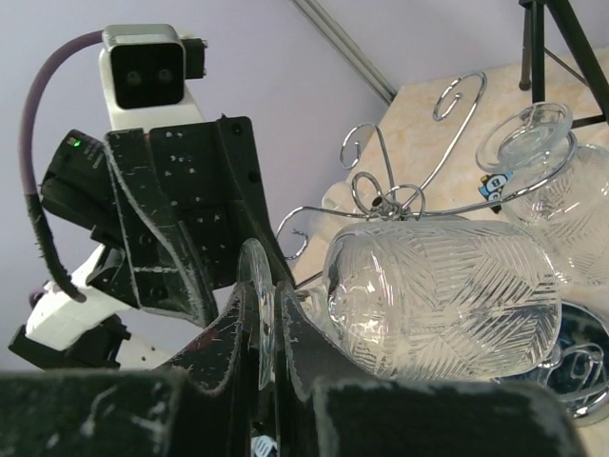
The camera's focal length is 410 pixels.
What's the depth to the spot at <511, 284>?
It's 6 inches away.
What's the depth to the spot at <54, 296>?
It's 17 inches away.
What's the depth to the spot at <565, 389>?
It's 18 inches away.
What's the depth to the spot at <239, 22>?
It's 34 inches away.
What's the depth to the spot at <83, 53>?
It's 28 inches away.
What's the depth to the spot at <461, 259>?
It's 6 inches away.
